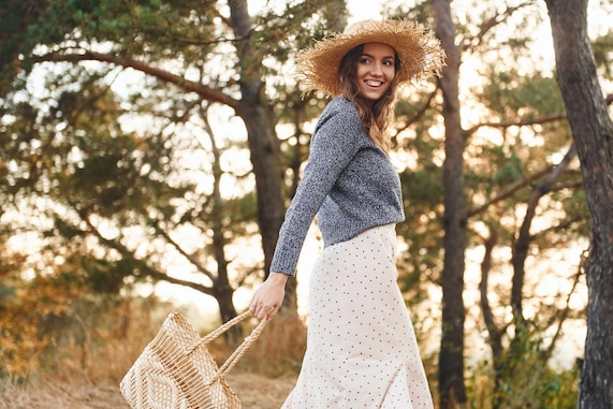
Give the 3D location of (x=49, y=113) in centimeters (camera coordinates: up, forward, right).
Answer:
(104, 928, -292)

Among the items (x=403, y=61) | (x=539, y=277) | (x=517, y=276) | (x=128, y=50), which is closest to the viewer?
(x=403, y=61)

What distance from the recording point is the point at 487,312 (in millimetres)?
11320

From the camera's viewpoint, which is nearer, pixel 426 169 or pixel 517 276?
pixel 517 276

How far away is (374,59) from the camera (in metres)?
2.98

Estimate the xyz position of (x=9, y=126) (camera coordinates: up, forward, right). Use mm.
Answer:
(831, 8633, -3152)

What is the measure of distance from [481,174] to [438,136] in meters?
0.86

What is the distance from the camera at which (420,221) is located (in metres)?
13.7

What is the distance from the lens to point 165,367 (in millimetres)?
2742

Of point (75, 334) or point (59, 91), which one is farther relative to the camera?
point (75, 334)

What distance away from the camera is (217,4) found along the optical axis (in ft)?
26.9

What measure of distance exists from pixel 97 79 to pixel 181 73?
111 cm

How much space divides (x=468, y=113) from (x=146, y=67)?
5.15 meters

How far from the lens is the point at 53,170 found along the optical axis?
10.5 meters

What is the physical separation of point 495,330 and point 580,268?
1.94 m

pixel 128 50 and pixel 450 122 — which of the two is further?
pixel 450 122

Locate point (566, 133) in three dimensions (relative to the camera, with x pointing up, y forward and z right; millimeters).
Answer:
(990, 11431, 3631)

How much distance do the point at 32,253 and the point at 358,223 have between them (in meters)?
10.0

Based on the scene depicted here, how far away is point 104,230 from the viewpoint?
1192 centimetres

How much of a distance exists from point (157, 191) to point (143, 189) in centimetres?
19

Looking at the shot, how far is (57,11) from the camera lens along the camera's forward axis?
6.95 metres

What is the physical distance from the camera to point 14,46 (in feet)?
24.3

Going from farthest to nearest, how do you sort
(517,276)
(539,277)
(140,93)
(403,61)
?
(539,277) → (140,93) → (517,276) → (403,61)
